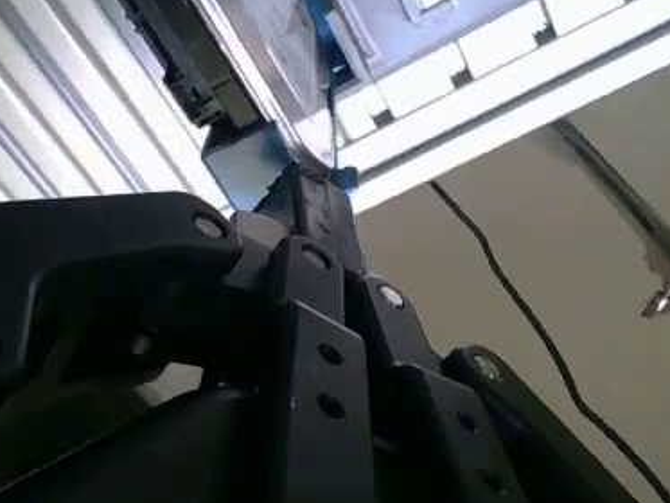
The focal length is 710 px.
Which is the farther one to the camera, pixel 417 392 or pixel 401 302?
pixel 401 302

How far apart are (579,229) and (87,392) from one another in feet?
4.34

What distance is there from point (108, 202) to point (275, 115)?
0.07 metres

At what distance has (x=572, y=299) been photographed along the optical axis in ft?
4.64

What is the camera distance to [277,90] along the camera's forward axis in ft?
0.56

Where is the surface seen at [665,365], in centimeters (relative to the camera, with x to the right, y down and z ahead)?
(68.0, 23.5, 151.8)

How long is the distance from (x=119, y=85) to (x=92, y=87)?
0.01 metres

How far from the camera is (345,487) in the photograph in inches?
2.92

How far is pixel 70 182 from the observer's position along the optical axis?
34.2cm

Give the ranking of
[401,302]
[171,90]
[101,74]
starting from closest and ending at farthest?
[401,302] < [171,90] < [101,74]

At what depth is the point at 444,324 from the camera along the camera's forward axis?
56.75 inches

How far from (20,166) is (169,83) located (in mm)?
211

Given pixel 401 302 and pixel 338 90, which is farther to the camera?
pixel 338 90

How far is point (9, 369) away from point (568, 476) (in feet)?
0.24

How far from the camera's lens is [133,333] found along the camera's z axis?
0.342ft

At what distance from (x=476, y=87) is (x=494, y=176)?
3.125ft

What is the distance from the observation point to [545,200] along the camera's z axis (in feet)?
4.23

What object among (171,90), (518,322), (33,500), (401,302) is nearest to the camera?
(33,500)

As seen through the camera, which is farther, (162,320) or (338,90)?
(338,90)

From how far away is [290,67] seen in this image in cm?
19.4

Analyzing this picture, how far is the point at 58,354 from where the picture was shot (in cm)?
9.2

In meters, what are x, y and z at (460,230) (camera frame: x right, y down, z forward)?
(0.227, -0.038, 1.318)

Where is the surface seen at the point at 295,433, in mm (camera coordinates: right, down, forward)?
(-4, 20, 77)
